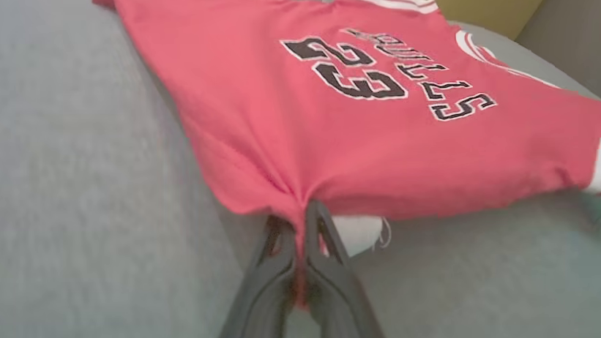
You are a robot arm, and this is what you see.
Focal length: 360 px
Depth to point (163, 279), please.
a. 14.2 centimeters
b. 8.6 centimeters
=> a.
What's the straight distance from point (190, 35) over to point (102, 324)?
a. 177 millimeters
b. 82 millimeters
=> a.
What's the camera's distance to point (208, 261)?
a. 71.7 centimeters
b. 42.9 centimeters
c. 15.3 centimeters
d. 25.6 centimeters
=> c.
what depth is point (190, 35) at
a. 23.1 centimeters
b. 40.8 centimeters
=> a.
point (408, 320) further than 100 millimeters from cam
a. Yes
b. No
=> a.
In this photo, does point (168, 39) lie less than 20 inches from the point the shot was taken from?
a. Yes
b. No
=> a.
